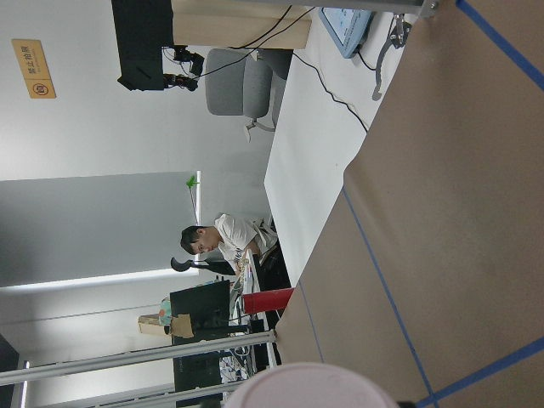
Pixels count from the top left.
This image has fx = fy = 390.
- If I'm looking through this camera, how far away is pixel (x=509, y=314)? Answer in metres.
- 0.424 metres.
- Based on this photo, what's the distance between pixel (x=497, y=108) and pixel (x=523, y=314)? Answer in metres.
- 0.219 metres.
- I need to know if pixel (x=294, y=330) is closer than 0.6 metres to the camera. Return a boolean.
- False
